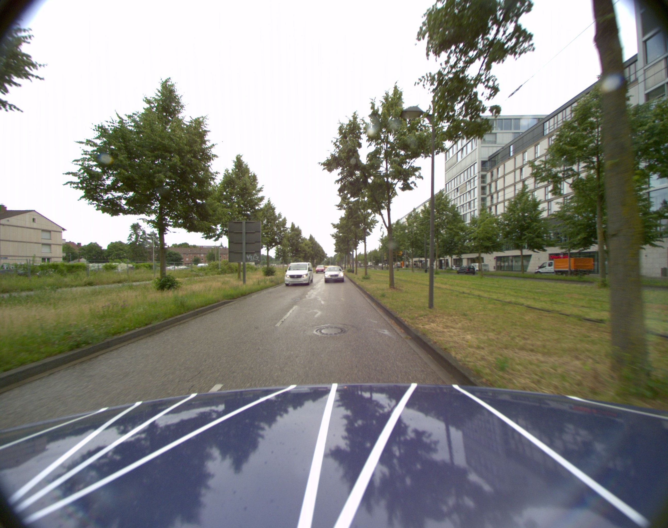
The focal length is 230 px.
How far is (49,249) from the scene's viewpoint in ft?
159

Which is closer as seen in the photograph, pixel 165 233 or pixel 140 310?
pixel 140 310

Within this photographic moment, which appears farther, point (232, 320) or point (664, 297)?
point (664, 297)

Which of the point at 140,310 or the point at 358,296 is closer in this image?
the point at 140,310

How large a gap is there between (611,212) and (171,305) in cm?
974

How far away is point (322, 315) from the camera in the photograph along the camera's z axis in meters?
7.78

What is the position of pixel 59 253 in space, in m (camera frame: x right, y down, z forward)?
(-59.07, -2.85, 50.30)

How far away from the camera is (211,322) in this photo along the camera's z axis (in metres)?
7.15

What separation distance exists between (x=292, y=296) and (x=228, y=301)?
3408mm

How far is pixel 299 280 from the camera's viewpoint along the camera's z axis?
18.0m

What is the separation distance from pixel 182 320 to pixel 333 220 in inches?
1029

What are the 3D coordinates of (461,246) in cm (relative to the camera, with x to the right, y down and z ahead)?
(2364, -374, 4387)

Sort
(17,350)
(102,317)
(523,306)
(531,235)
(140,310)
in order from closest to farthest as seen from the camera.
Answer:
1. (17,350)
2. (102,317)
3. (140,310)
4. (523,306)
5. (531,235)

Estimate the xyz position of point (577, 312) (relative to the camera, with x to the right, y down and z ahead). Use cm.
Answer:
(709, 134, 686)

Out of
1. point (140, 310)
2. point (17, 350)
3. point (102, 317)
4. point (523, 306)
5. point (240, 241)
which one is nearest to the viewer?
point (17, 350)

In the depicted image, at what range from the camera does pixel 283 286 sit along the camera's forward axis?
60.8 feet

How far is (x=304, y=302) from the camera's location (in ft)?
34.8

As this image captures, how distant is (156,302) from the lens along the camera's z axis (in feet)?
27.1

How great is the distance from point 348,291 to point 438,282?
774cm

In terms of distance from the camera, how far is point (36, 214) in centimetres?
4625

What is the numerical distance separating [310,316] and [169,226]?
12.0 meters

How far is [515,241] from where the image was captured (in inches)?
1343

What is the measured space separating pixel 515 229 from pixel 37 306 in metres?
42.5
